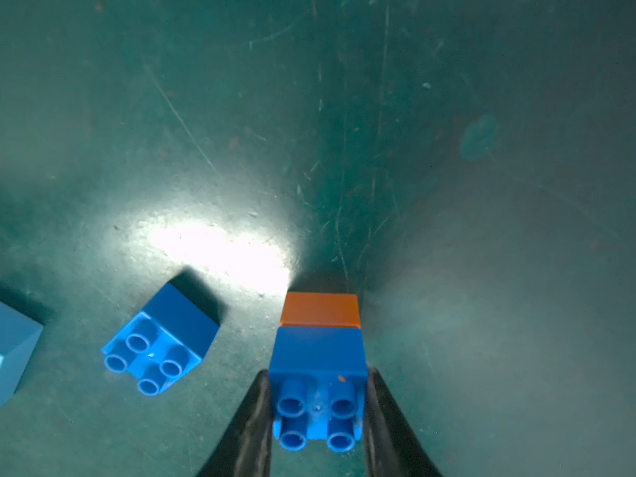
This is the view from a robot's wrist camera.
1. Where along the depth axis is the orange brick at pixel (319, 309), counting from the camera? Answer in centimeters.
Somewhere near 11.1 cm.
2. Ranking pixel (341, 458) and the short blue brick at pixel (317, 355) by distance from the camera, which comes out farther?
Farther: pixel (341, 458)
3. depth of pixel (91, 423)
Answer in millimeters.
Depth: 162 mm.
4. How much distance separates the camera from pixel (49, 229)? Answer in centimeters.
Looks like 11.5 cm.
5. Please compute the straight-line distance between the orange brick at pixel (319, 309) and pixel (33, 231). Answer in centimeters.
Looks like 13.2 cm.
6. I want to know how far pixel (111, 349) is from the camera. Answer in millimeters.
Approximately 112 mm.
